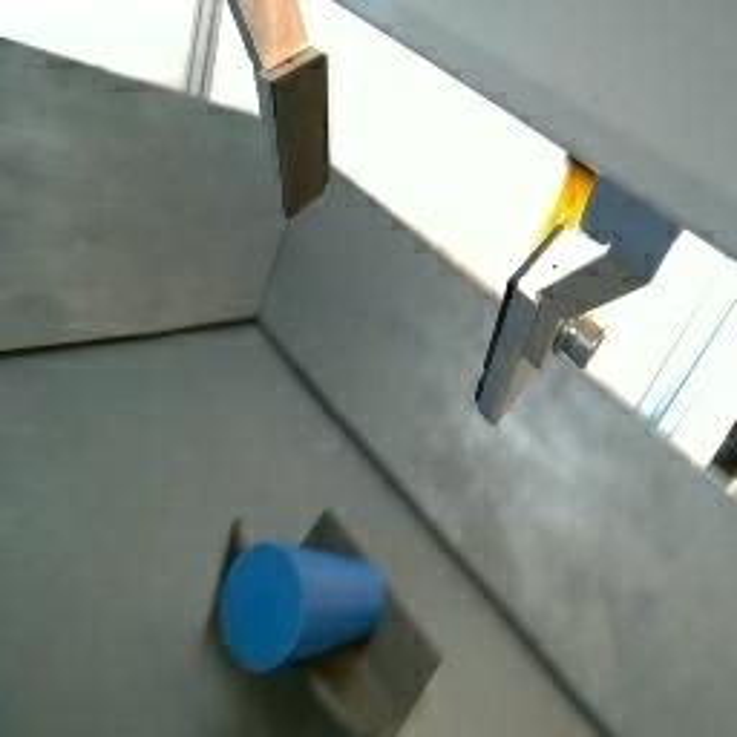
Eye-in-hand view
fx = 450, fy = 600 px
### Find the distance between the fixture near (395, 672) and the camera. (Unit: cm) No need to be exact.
Looks like 31cm.

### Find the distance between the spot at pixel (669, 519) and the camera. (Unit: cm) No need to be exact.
Looks like 41cm.

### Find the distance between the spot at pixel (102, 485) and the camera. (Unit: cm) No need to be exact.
Looks like 34cm.

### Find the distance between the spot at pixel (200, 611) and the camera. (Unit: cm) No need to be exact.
Looks like 30cm.

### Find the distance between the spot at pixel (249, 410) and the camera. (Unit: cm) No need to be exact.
Looks like 46cm.

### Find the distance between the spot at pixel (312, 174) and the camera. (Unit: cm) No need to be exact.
Looks like 16cm.

